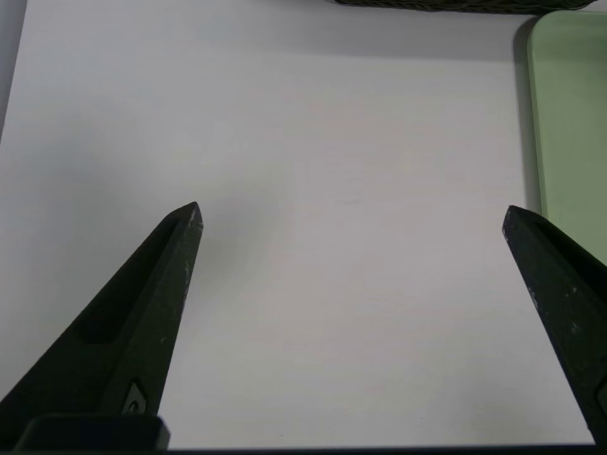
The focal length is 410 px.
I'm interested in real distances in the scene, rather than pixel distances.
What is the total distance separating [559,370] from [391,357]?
0.405ft

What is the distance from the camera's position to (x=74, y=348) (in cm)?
7.2

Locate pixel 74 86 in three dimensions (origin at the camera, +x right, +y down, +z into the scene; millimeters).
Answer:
(-187, -115, 340)

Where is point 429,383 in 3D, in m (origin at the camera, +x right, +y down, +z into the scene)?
(0.089, 0.111, 0.284)

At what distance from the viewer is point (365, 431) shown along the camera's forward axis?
27.8 centimetres

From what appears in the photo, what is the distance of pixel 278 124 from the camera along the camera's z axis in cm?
33.0

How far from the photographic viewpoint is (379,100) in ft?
1.093

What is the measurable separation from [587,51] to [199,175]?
34.6 cm

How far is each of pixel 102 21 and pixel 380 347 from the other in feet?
1.153

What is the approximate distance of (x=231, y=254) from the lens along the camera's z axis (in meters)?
0.307

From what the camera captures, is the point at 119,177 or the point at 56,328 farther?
the point at 119,177

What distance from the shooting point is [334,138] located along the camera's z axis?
0.326m

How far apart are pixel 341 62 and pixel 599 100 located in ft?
0.722

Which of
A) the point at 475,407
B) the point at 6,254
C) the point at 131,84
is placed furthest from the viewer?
the point at 131,84

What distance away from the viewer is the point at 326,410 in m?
0.281

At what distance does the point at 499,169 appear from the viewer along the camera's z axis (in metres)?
0.319

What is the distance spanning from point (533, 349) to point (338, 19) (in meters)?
0.309

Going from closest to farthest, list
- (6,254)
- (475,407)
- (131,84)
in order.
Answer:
(475,407)
(6,254)
(131,84)

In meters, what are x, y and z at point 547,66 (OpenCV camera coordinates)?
(0.208, -0.137, 0.336)

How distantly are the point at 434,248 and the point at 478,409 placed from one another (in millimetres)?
118

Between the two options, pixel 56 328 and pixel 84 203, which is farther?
pixel 84 203

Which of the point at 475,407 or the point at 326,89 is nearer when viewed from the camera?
the point at 475,407

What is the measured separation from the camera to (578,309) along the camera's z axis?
8.4 cm
